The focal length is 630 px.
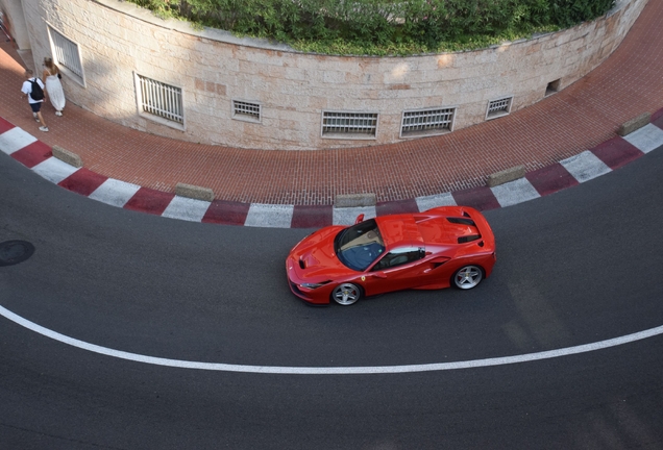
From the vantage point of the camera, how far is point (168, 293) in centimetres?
1238

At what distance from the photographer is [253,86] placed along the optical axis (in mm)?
15305

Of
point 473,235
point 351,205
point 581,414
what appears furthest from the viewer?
point 351,205

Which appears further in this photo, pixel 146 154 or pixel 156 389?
pixel 146 154

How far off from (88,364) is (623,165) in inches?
496

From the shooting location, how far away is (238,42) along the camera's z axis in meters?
14.8

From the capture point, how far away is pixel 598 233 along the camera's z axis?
13.3 meters

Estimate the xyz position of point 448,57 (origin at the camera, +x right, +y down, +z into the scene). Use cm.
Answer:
(281, -400, 1505)

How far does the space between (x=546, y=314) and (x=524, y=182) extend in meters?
4.17

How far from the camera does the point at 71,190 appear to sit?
1513cm

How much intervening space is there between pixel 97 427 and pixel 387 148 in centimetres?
956

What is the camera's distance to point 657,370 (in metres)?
10.5

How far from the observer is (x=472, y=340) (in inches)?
445

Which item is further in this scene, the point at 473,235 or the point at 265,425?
the point at 473,235

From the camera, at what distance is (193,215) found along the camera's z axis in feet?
47.6

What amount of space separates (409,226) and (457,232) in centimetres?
93

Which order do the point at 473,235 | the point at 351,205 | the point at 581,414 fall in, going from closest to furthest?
the point at 581,414 → the point at 473,235 → the point at 351,205

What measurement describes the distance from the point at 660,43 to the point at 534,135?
22.2 feet

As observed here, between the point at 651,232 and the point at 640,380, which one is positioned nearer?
the point at 640,380

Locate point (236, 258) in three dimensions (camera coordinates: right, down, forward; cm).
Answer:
(-201, 71, 1324)

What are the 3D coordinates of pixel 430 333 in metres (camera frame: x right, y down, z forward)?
(1.79, 1.98, 11.45)

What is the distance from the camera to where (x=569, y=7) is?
626 inches

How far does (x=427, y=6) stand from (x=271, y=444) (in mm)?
10676
